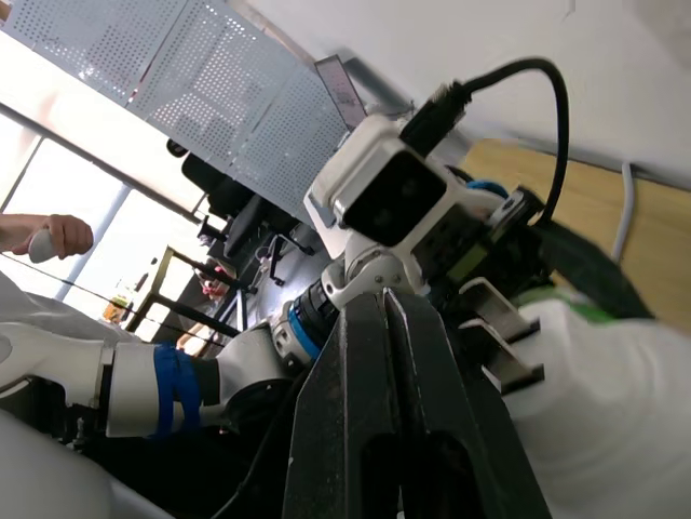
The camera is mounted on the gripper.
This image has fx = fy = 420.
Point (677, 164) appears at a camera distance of 369 mm.
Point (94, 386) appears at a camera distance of 274 mm.
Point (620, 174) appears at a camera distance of 422 mm.
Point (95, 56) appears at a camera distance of 1312 mm.
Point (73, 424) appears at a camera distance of 263 mm.
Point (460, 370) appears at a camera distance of 68 mm.
